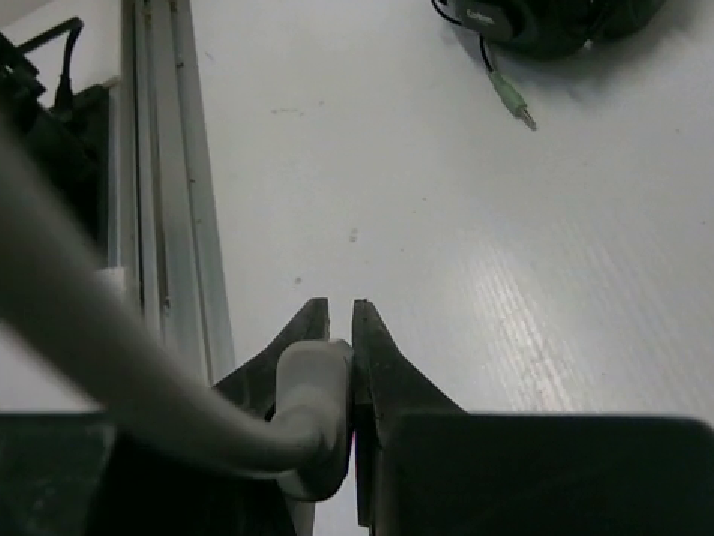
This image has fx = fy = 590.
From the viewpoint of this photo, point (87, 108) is 0.49 meters away.
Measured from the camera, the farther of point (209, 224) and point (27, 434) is point (209, 224).
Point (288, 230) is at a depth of 0.36 meters.
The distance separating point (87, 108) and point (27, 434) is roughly 0.52 meters.
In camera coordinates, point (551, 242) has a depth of 0.29 meters.
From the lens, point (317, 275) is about 0.33 meters away.
